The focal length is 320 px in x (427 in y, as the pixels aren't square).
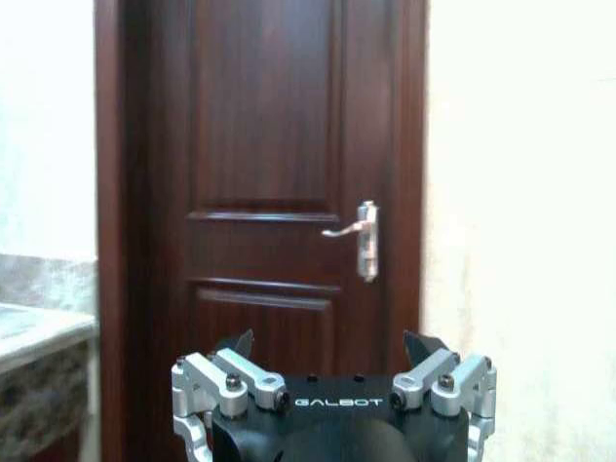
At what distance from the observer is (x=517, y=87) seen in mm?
576

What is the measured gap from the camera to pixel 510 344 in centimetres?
57.9

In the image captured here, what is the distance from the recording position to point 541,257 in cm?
56.5

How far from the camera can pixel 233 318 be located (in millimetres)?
833

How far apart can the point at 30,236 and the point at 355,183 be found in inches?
34.94

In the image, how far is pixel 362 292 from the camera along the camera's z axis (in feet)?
2.431

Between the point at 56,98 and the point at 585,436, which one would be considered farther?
the point at 56,98

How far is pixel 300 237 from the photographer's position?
2.560 feet

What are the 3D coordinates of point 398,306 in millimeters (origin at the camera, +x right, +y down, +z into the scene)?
(178, 111, 618)

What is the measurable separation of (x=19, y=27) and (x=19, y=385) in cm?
73.7

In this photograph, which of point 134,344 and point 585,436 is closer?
point 585,436

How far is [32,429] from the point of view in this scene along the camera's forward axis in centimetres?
70.0

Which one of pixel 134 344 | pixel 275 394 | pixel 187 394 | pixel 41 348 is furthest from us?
pixel 134 344

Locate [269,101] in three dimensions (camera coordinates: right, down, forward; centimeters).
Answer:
(-9.5, -24.3, 79.8)

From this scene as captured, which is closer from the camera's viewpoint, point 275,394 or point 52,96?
point 275,394

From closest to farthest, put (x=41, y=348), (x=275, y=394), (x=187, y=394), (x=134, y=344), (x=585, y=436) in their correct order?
(x=275, y=394) < (x=187, y=394) < (x=585, y=436) < (x=41, y=348) < (x=134, y=344)

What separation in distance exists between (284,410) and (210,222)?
0.769 meters

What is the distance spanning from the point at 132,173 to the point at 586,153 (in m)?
0.981

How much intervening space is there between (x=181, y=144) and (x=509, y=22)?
0.774 metres

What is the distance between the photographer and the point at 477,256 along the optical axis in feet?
1.949

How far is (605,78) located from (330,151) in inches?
20.02

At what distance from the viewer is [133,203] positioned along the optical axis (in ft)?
2.719

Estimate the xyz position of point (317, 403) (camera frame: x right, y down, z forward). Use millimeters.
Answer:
(4, 50, 123)
